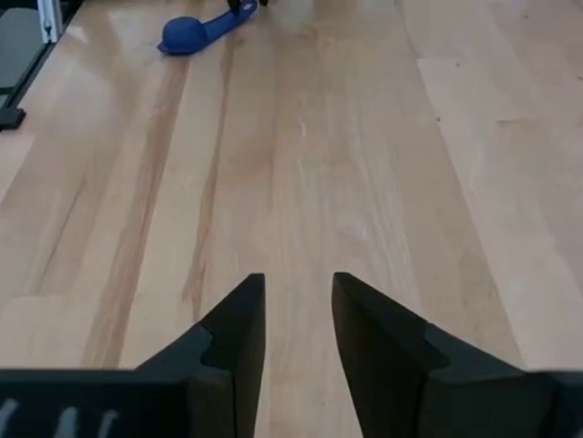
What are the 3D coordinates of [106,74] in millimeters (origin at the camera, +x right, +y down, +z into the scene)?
(-209, -162, 424)

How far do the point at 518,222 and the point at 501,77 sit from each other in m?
0.16

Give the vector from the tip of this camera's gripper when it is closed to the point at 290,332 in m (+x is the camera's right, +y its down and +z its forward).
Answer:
(-0.002, 0.050, 0.129)

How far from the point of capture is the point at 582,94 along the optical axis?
34.8 centimetres

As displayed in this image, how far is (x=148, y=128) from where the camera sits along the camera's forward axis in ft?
1.19

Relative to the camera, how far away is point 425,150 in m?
0.32

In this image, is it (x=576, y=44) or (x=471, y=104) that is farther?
(x=576, y=44)

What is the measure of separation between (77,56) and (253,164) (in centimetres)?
30.4

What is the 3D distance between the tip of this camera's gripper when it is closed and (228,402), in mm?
57

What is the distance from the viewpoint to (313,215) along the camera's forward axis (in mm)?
290

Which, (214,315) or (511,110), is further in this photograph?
(511,110)

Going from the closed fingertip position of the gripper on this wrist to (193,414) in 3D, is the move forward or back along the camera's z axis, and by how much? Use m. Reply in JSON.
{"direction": "back", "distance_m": 0.073}

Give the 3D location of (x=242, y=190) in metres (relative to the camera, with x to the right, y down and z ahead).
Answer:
(-0.039, -0.023, 0.309)

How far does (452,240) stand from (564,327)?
0.251 feet

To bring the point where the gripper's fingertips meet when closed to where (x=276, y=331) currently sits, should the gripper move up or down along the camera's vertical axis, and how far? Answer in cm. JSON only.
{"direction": "down", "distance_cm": 5.0}

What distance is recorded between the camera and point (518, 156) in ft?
1.02

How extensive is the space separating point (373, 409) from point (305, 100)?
0.33 m

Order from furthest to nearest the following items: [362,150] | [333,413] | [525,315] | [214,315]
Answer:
1. [362,150]
2. [525,315]
3. [333,413]
4. [214,315]

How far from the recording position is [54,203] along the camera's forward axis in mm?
315

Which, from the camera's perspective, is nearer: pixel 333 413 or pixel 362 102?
pixel 333 413

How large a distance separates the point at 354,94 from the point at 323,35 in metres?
0.11

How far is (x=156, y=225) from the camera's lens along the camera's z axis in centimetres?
29.4

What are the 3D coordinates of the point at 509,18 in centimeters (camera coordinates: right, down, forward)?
(22.4, -20.7, 42.3)

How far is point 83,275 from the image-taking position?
271 millimetres

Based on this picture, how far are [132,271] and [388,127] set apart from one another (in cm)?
23.6

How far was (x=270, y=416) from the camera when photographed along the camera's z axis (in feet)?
0.69

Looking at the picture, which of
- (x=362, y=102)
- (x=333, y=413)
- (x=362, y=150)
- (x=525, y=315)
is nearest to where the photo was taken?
(x=333, y=413)
